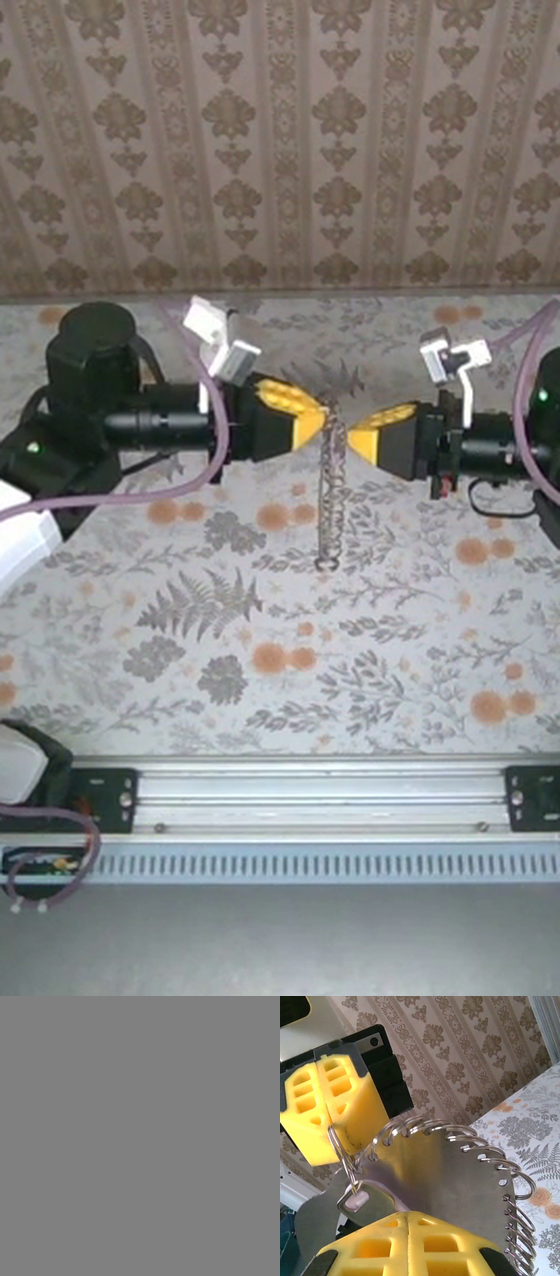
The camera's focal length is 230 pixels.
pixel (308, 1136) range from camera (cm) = 10
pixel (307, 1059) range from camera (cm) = 14
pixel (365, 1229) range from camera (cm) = 7
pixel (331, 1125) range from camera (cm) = 9
